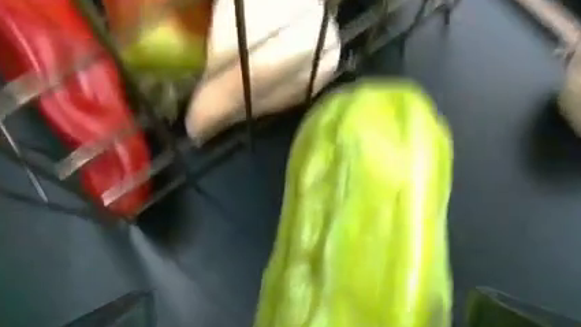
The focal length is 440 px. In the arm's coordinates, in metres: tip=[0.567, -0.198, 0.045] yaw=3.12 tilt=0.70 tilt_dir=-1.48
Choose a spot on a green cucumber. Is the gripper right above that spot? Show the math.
Green cucumber: pixel (357, 277)
Spot straight below the gripper: (319, 306)
Gap right in the picture ≈ 0.009 m
Gap up in the picture ≈ 0.005 m
Picture right, in the arm's axes = (cos(yaw), sin(yaw)) = (cos(3.12), sin(3.12)) = (-1.000, 0.022)
Picture up, in the arm's axes = (-sin(yaw), cos(yaw)) = (-0.022, -1.000)
Move = gap right · picture right + gap up · picture up = 0.009 · (-1.000, 0.022) + 0.005 · (-0.022, -1.000) = (-0.009, -0.005) m
Goal = tip + move = (0.567, -0.198) + (-0.009, -0.005) = (0.558, -0.203) m
Length of the move = √((-0.009)² + (-0.005)²) = 0.010 m
Lined up (within 0.02 m)? 0.010 < 0.02, so yes
